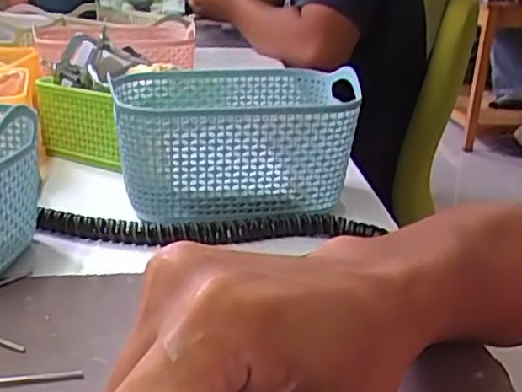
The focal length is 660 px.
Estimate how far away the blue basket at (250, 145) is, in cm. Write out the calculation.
Opposite edges: (118, 150), (354, 136)
Real size ≈ 17.3 cm
Apparent size = √((354 - 118)² + (150 - 136)²) = 236 px
Distance from the camera = focal length × real size / apparent size = 660 × 17.3 / 236 = 48.4 cm
